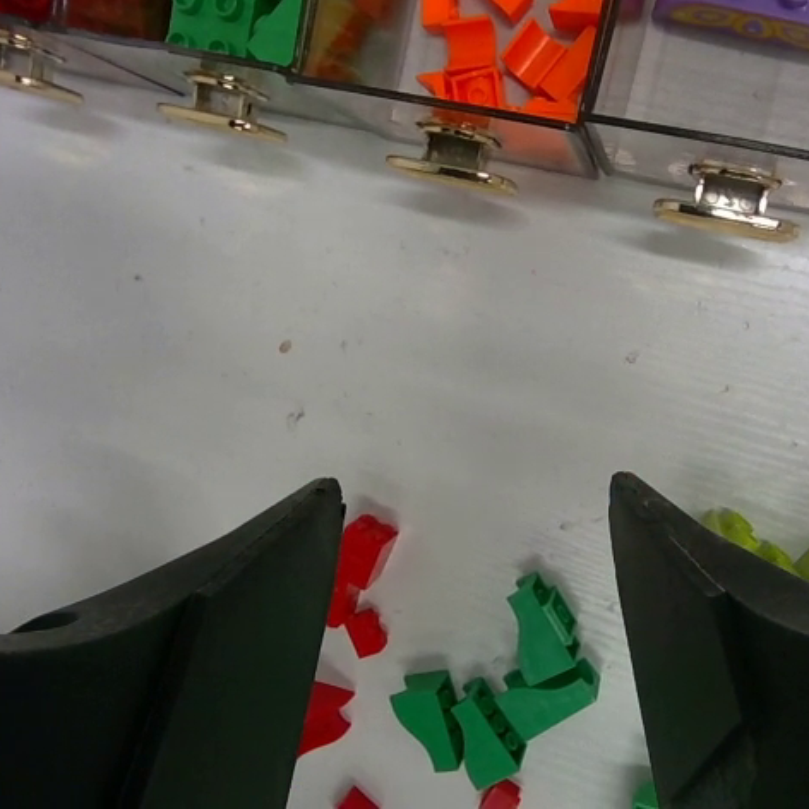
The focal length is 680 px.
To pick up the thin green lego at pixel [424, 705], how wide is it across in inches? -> 0.8 inches
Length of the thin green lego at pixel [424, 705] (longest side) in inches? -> 1.3 inches
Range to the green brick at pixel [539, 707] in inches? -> 9.3 inches
